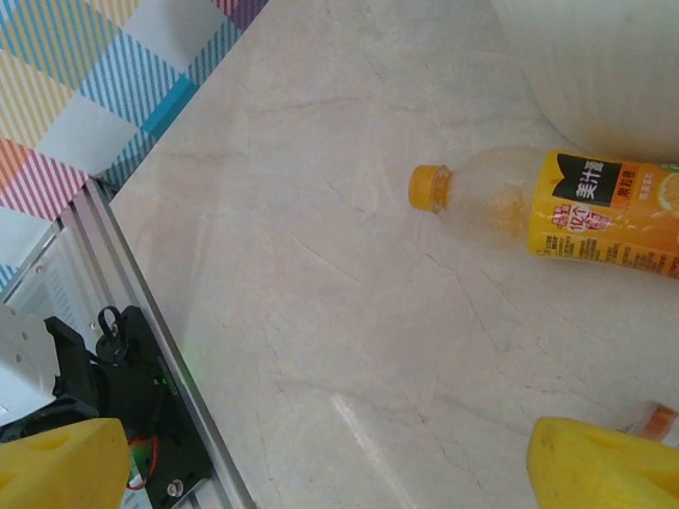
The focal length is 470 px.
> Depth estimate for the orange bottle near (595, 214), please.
About 242 millimeters from the camera.
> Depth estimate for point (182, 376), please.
About 429 millimeters from the camera.
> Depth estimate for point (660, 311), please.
About 266 millimeters from the camera.
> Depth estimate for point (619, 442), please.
About 78 millimeters from the camera.
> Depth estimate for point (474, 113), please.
About 353 millimeters from the camera.
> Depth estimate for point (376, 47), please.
About 416 millimeters from the camera.
